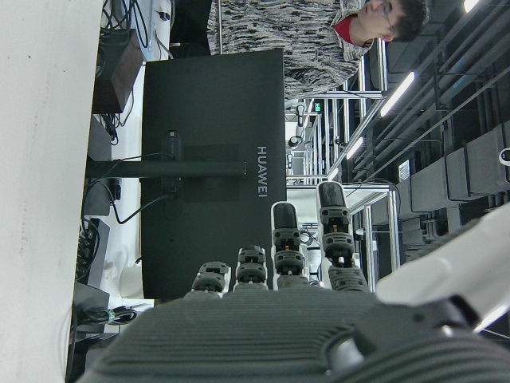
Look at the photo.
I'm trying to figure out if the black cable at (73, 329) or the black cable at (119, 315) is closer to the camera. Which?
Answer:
the black cable at (73, 329)
